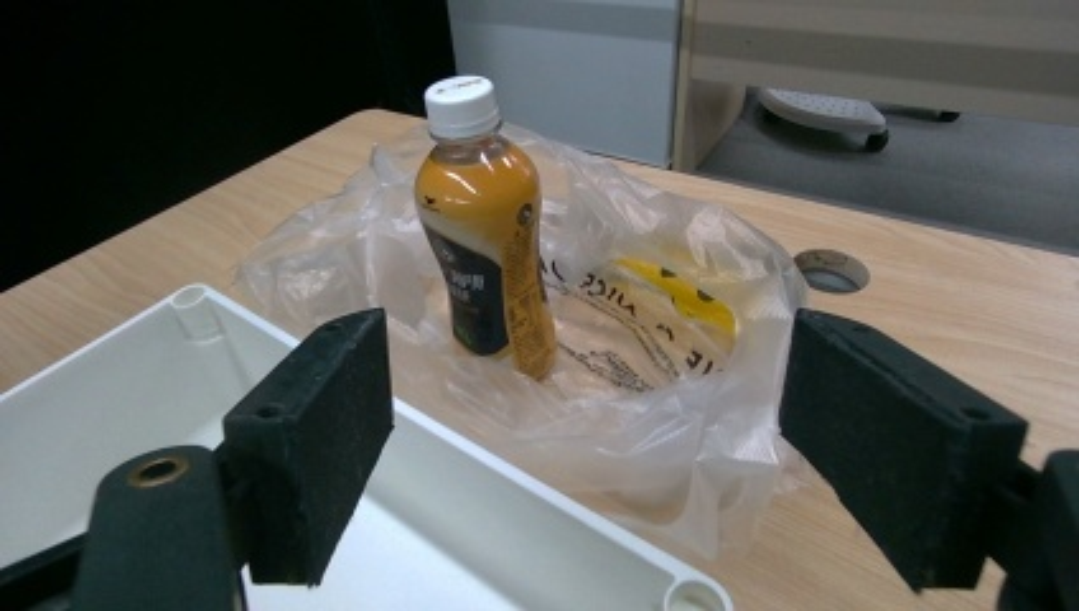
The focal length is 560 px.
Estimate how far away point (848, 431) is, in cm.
8.2
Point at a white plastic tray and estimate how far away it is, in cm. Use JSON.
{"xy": [466, 540], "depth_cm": 24.0}
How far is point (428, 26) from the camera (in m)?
1.54
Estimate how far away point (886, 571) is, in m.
0.23
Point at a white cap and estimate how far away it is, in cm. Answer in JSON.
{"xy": [459, 98], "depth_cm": 22.4}
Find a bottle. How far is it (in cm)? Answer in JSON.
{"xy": [477, 179], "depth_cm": 23.9}
